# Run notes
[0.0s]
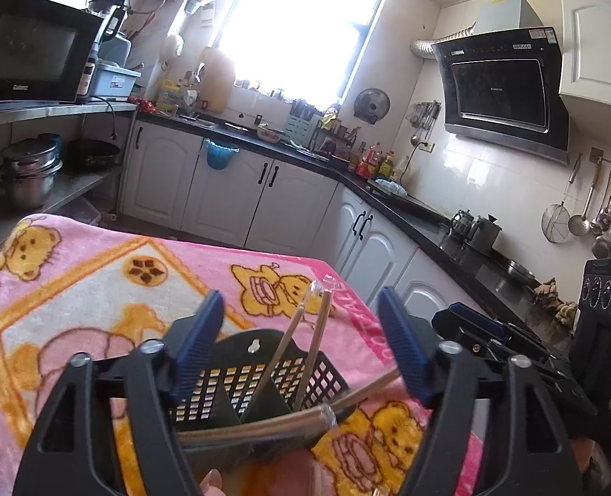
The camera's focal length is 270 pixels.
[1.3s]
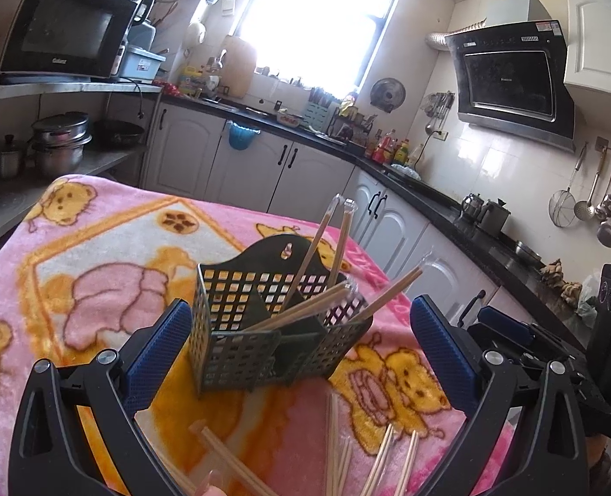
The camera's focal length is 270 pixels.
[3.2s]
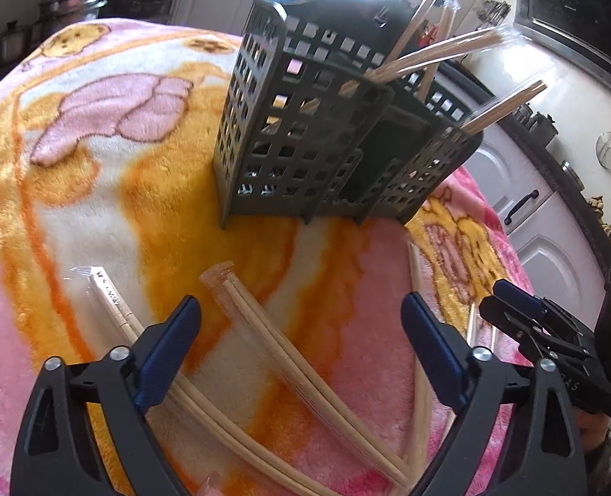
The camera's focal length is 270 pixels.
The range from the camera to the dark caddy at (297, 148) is 5.1 inches.
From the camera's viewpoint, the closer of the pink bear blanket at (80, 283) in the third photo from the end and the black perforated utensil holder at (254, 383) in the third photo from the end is the black perforated utensil holder.
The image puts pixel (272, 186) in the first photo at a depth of 58.3 inches.
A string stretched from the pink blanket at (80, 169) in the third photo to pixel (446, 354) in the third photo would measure 8.7 inches.
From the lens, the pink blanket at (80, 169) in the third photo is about 4.9 inches away.
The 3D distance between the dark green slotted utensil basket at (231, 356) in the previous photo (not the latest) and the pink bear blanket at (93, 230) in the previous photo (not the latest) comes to 13.7 inches.
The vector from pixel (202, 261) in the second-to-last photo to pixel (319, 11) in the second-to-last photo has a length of 88.5 inches.
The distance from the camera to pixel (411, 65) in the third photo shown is 3.9 inches.
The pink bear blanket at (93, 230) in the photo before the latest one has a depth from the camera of 13.8 inches.
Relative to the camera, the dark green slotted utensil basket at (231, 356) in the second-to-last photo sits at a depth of 8.4 inches.
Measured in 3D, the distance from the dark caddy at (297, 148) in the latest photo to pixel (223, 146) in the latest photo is 2.2 inches.
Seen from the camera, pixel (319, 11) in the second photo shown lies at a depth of 60.6 inches.
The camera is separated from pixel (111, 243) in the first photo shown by 17.2 inches.
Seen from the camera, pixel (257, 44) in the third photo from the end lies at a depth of 62.1 inches.
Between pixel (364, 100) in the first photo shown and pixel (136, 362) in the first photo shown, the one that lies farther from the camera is pixel (364, 100) in the first photo shown.
